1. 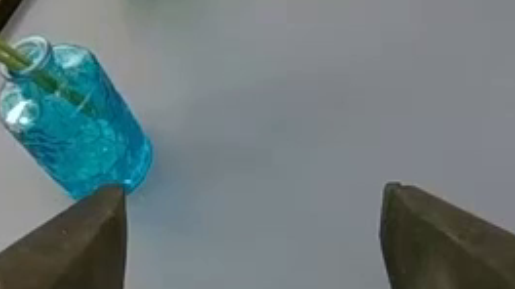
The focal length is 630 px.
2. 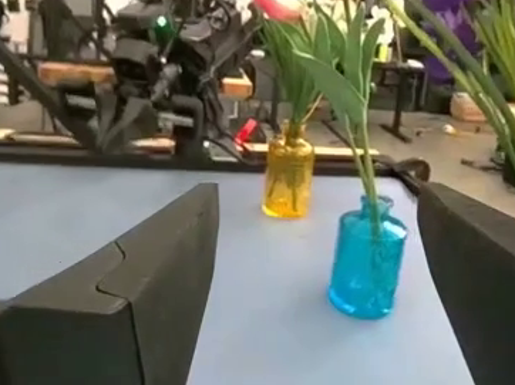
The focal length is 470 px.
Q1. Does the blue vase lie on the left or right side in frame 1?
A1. left

